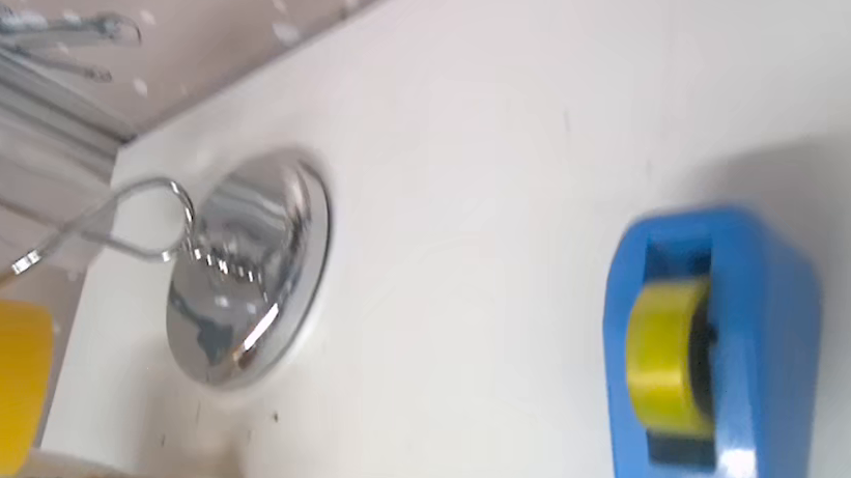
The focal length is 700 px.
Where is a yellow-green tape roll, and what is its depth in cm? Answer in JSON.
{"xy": [670, 311], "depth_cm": 20.4}
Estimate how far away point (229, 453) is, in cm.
42.0
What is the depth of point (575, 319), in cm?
29.9
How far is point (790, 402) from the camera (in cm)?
21.8
